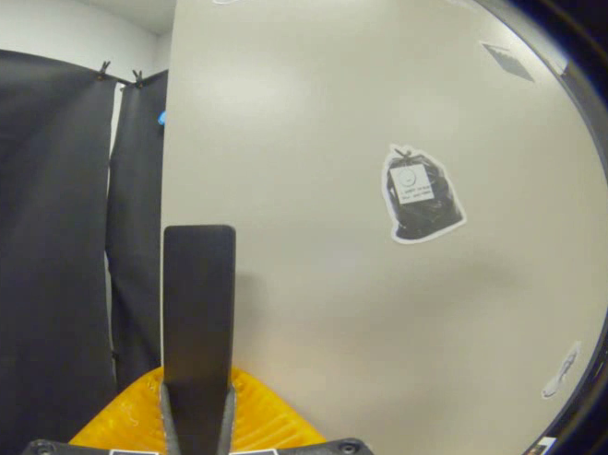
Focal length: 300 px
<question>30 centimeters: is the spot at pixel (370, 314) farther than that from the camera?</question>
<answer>no</answer>
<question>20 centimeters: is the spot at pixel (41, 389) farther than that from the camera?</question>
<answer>yes</answer>
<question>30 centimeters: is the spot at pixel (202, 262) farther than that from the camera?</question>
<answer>no</answer>
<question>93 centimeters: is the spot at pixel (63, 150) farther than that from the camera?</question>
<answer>no</answer>
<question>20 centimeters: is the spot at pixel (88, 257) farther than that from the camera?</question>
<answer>yes</answer>
